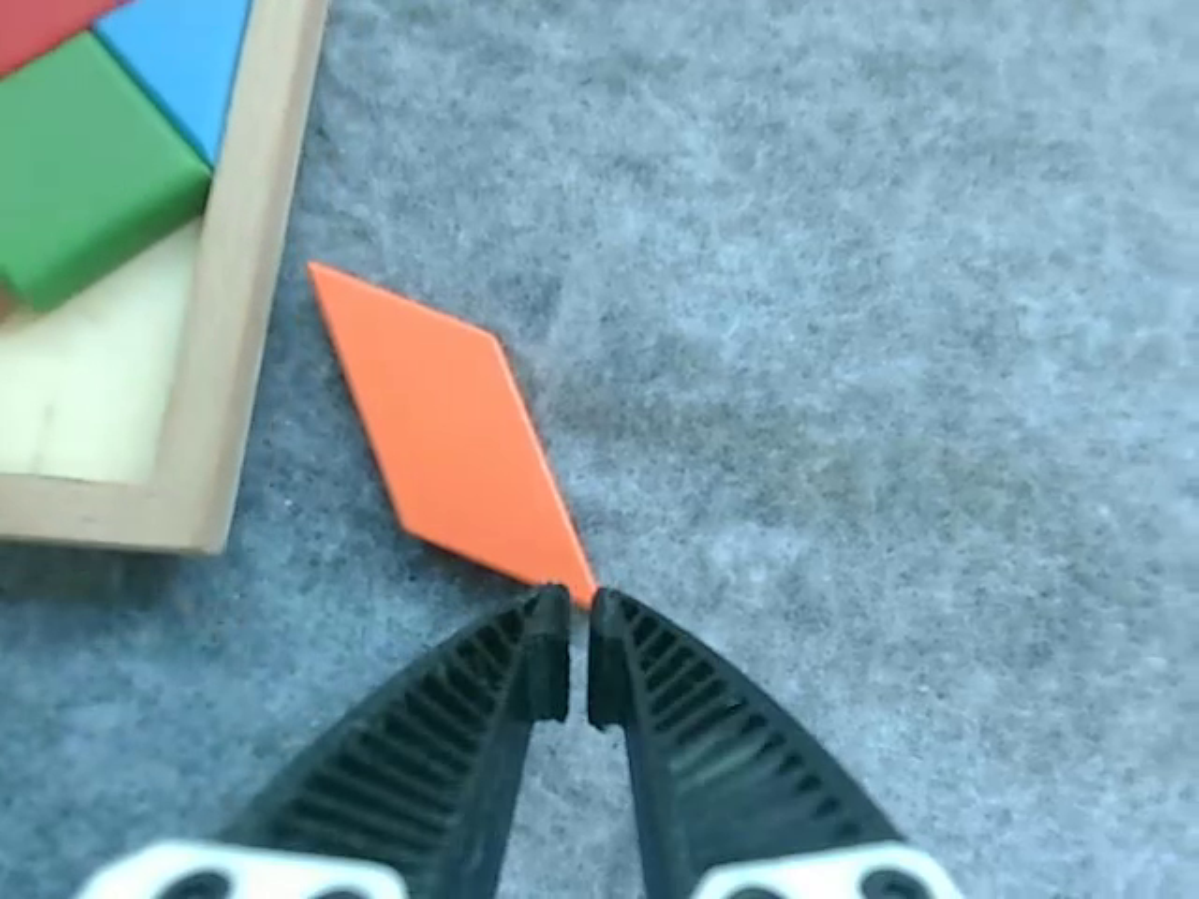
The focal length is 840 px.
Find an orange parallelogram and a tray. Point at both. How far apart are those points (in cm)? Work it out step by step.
Orange parallelogram: at (452, 431), depth ≈ 13.5 cm
Tray: at (235, 319), depth ≈ 13.7 cm
Offset in the image plane ≈ 4.0 cm
Depth offset = 13.7 − 13.5 = 0.2 cm
Distance = √(offset in the image plane² + depth offset²) = √(4.0² + 0.2²) = 4.0 cm
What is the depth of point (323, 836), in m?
0.08
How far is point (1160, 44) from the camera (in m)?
0.18
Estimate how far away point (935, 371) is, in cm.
15.5
